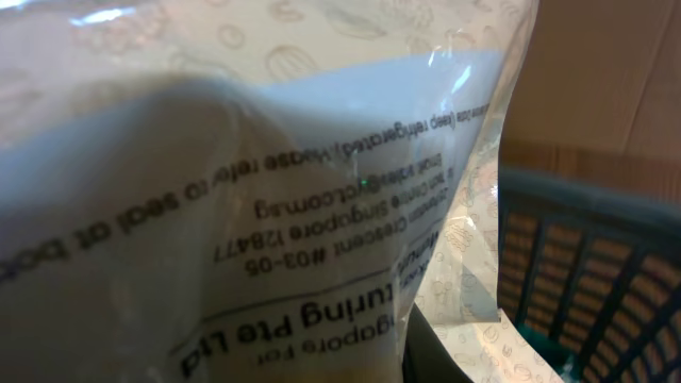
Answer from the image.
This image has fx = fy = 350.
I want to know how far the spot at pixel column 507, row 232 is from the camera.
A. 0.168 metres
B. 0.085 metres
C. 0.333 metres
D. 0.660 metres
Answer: C.
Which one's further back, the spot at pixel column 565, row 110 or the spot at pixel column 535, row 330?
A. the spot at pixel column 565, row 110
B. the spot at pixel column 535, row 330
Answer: A.
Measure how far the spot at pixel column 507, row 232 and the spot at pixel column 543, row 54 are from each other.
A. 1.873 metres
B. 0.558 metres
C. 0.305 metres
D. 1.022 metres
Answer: B.
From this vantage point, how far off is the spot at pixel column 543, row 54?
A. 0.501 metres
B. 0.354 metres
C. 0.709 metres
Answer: C.
